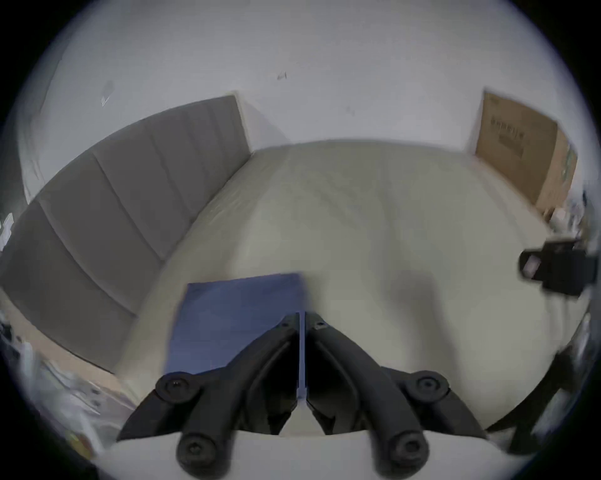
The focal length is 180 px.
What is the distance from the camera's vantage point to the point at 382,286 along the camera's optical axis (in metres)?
0.276

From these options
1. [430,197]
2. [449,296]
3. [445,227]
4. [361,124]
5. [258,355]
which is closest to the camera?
[258,355]

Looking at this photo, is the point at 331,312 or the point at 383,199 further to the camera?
the point at 383,199

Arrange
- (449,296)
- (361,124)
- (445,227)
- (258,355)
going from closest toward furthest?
1. (258,355)
2. (449,296)
3. (445,227)
4. (361,124)

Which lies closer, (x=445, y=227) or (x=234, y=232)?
(x=445, y=227)

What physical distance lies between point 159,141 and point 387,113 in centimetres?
103.4

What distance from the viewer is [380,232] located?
36.1cm

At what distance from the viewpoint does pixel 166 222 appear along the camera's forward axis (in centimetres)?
39.4

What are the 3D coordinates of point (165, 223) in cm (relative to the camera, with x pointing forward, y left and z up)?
(38.8, 36.4, 4.6)

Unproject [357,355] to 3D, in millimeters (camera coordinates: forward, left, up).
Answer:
(61, -24, -47)

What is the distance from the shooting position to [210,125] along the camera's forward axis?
1.840 ft

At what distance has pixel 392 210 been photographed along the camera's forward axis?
1.322ft

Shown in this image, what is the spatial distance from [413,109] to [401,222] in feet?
2.774

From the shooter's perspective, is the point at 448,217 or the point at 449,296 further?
the point at 448,217

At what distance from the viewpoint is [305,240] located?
1.264 ft

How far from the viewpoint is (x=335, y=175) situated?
0.585m

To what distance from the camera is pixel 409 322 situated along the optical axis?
0.222 meters

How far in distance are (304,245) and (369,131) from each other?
0.846 m

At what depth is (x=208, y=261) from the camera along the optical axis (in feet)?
1.294

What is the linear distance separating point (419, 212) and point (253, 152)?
0.937 metres

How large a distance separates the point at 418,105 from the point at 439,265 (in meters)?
0.962

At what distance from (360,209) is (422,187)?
248mm

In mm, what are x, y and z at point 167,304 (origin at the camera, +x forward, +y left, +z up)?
(308, 297, -143)
